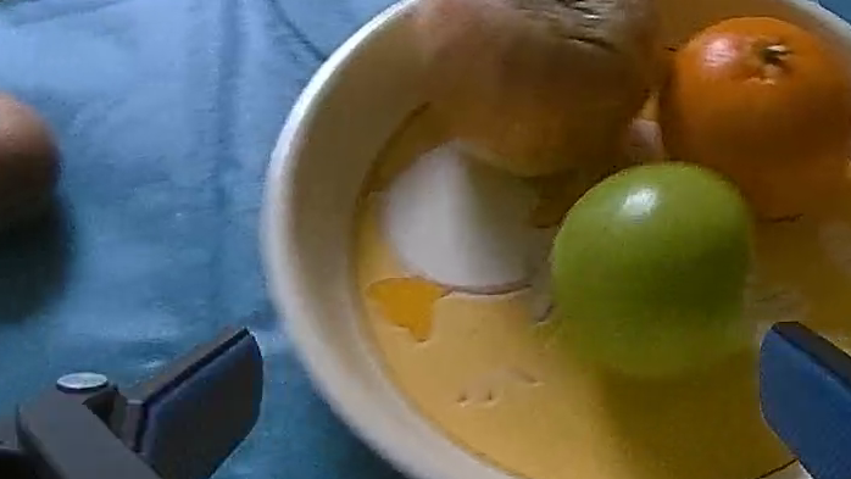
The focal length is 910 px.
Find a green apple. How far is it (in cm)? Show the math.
Position in the image: (650, 254)
Edges: (650, 165), (652, 378)
Apparent span = √((652 - 650)² + (378 - 165)²) = 213 px
Physical span ≈ 5.2 cm
Distance from the camera = focal length × physical span / apparent span = 910 × 5.2 / 213 = 22.2 cm
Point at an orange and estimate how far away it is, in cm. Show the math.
Position in the image: (758, 105)
Edges: (679, 51), (845, 164)
Apparent span = √((845 - 679)² + (164 - 51)²) = 201 px
Physical span ≈ 5.8 cm
Distance from the camera = focal length × physical span / apparent span = 910 × 5.8 / 201 = 26.3 cm
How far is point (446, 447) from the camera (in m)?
0.211
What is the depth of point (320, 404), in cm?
23.2
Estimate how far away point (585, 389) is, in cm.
23.5
